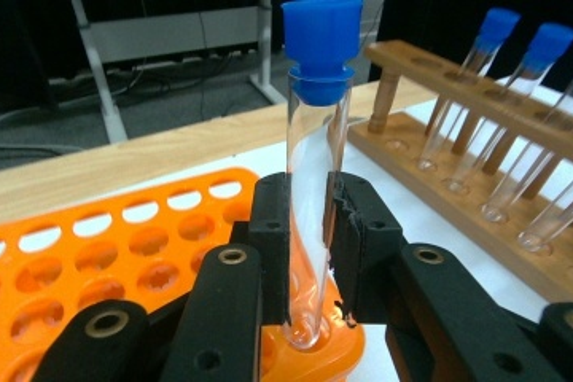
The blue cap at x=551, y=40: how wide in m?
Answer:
0.015 meters
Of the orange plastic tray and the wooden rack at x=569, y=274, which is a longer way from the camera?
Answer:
the wooden rack
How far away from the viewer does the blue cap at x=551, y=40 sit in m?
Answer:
0.169 meters
